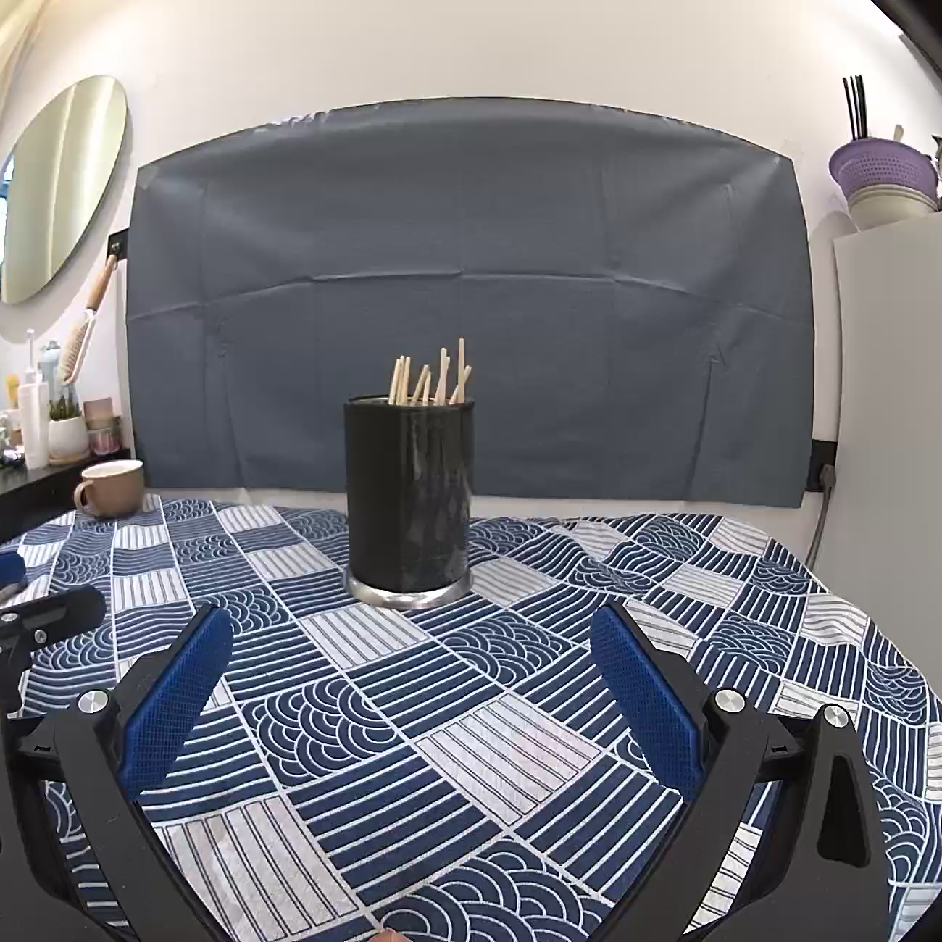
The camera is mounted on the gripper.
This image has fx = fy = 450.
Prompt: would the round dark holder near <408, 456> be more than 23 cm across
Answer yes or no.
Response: no

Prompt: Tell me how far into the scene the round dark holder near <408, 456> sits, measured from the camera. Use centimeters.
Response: 32.7 cm

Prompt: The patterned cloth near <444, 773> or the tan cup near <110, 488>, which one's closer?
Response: the patterned cloth

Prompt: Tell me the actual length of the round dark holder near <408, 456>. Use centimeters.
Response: 16.1 cm

